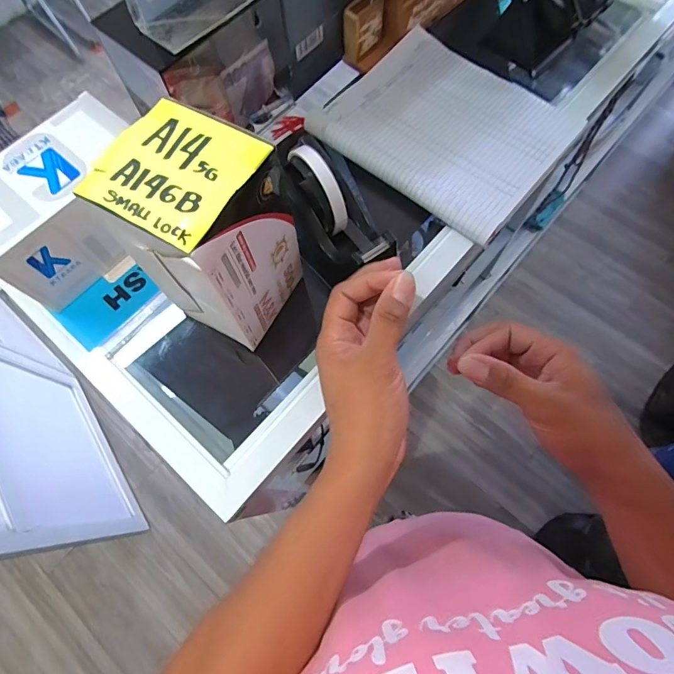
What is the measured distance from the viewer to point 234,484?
1.239 ft

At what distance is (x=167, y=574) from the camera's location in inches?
51.38

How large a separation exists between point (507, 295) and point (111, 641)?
1.68 m

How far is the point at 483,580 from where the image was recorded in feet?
0.93

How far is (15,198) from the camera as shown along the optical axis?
36.7 cm

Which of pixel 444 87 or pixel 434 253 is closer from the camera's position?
pixel 434 253

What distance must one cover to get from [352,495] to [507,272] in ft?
4.82

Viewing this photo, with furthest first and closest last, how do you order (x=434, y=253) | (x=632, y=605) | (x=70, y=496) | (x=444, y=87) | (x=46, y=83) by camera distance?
(x=46, y=83)
(x=70, y=496)
(x=444, y=87)
(x=434, y=253)
(x=632, y=605)

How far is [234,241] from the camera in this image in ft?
0.94

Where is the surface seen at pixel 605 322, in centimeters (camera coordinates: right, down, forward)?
(96.2, -5.3, 152.3)

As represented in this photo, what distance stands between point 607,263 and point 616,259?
4.2 centimetres

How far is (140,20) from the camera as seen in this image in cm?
37.1

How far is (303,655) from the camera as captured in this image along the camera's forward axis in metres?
0.28

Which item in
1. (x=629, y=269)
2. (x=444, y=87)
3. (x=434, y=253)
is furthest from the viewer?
(x=629, y=269)

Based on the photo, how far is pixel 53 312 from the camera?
0.43 m

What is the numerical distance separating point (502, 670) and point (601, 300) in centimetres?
164.3

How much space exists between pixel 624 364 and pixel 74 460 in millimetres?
1803

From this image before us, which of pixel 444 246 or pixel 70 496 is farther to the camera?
pixel 70 496

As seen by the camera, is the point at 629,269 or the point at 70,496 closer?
the point at 70,496

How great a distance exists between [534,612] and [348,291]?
22.5 cm

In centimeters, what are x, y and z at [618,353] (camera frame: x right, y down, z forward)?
(98.0, 5.6, 148.1)

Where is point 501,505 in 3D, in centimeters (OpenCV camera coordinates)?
(49.9, 51.0, 129.0)

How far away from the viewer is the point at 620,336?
1501mm
